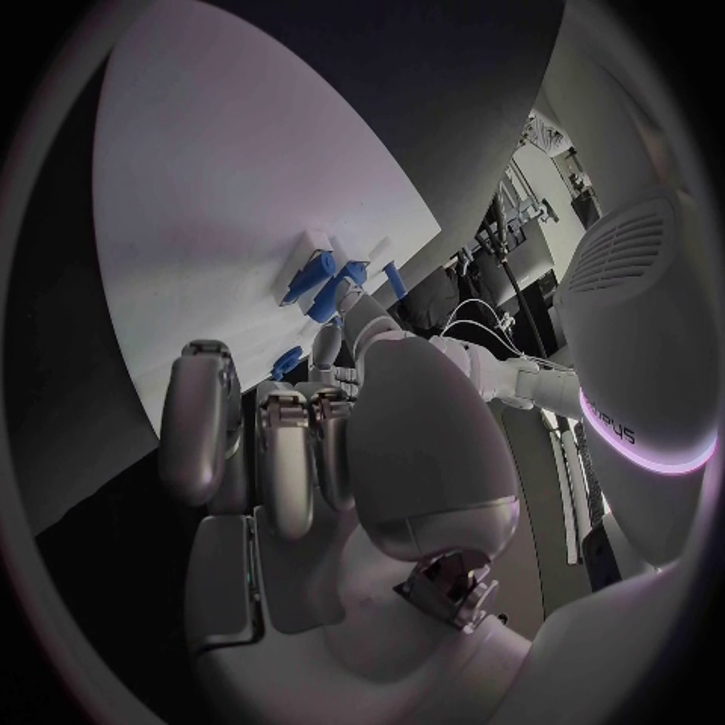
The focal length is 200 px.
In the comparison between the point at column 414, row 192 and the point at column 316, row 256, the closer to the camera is the point at column 316, row 256.
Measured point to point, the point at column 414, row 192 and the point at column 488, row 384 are 17.1 inches apart.
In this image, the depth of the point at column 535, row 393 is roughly 17.1 inches.
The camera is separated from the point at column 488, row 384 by 17.6 inches.
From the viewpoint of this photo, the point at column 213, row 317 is 4.7 inches away.
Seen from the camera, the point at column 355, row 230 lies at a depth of 6.2 inches.
